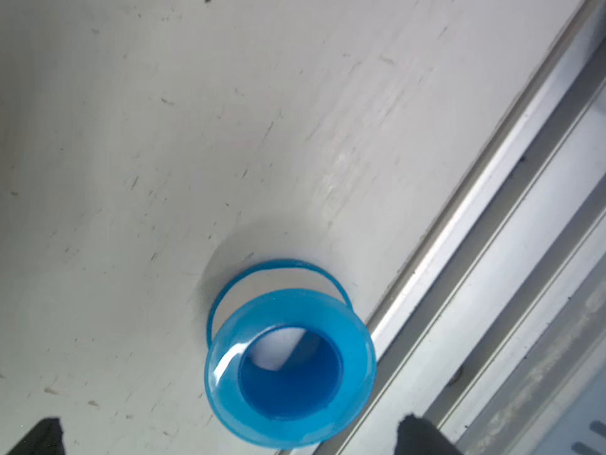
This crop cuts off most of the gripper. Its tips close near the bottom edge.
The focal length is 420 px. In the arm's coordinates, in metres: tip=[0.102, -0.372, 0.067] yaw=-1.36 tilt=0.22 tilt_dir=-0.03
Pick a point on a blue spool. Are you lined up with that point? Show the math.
Blue spool: pixel (286, 401)
Spot straight below the gripper: (240, 350)
Offset right in the picture: about 0.016 m
Offset up in the picture: about -0.023 m
Picture right, in the arm's axes = (cos(yaw), sin(yaw)) = (cos(-1.36), sin(-1.36)) = (0.209, -0.978)
Picture up, in the arm's axes = (-sin(yaw), cos(yaw)) = (0.978, 0.209)
Move = offset right * picture right + offset up * picture up = 0.016 * (0.209, -0.978) + (-0.023) * (0.978, 0.209) = (-0.019, -0.020) m
Target = tip + move = (0.102, -0.372) + (-0.019, -0.020) = (0.083, -0.392) m
Distance to move = sqrt((-0.019)^2 + (-0.020)^2) = 0.028 m
Lined up (within 0.02 m)? 0.028 >= 0.02, so no
